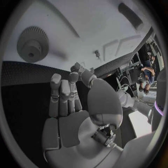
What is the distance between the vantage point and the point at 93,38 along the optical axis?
8.6 centimetres

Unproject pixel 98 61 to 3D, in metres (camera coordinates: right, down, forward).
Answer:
(0.081, -0.088, 0.219)

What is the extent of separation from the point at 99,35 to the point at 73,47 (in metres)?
0.06

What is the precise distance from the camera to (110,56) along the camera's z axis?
188 millimetres

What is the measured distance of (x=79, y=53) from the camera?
126mm

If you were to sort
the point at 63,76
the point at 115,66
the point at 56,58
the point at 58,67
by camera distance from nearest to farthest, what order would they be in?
the point at 56,58 → the point at 58,67 → the point at 63,76 → the point at 115,66

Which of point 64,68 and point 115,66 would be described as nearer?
point 64,68

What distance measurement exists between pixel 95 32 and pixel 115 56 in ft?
0.66

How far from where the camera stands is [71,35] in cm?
6.9

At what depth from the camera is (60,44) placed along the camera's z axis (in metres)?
0.08

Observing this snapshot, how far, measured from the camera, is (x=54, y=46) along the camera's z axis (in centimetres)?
7.5

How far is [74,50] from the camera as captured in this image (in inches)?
4.34

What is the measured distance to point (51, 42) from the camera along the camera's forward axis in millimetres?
64

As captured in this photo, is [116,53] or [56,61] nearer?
[56,61]

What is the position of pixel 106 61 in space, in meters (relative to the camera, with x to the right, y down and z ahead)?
(0.136, -0.102, 0.237)

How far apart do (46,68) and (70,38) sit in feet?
0.37

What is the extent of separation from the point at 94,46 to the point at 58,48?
0.313 feet

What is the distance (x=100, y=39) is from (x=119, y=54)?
185 millimetres

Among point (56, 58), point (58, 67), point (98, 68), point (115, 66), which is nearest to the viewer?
point (56, 58)

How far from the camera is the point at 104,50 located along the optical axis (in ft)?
0.44

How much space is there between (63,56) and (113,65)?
0.43 metres

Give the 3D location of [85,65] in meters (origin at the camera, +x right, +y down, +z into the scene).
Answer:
(0.011, -0.066, 0.201)

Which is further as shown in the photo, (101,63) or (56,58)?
(101,63)
